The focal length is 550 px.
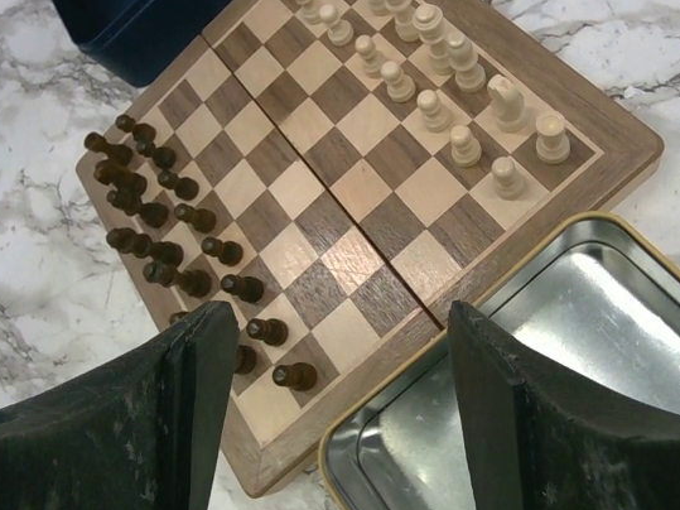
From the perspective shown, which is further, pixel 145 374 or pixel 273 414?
pixel 273 414

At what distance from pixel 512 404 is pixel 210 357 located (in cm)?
6.9

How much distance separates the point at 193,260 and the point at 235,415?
10.4 centimetres

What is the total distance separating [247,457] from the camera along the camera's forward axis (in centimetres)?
31.3

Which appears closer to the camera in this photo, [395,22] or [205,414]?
[205,414]

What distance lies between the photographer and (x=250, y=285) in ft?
1.067

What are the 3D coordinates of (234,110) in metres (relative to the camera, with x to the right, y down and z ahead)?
(-0.072, -0.099, 0.375)

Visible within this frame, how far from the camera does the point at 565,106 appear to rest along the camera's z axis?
28.4 cm

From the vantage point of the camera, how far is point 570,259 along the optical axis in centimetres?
28.1

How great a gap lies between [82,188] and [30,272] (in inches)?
3.19

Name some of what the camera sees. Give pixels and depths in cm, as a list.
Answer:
- gold-rimmed metal tray [578,317]: 27.7 cm

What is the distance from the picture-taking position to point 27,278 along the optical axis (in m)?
0.458

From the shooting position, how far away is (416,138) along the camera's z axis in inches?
12.38

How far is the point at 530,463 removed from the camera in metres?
0.076

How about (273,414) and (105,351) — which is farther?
(105,351)

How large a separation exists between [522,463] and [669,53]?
0.299m

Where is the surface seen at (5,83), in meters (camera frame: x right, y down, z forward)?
(-0.325, -0.166, 0.536)

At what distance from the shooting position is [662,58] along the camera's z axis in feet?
0.962
